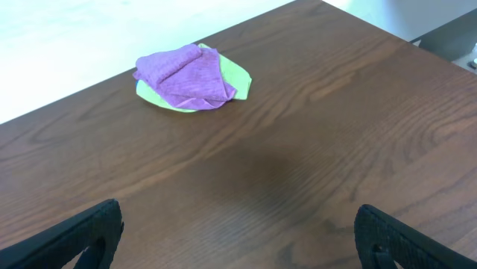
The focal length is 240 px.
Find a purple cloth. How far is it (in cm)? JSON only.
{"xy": [179, 72], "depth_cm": 45.2}
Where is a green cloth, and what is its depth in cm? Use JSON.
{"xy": [235, 75], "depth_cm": 48.5}
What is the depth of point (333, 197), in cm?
33.9
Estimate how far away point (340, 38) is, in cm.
56.1
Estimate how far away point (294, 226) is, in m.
0.323
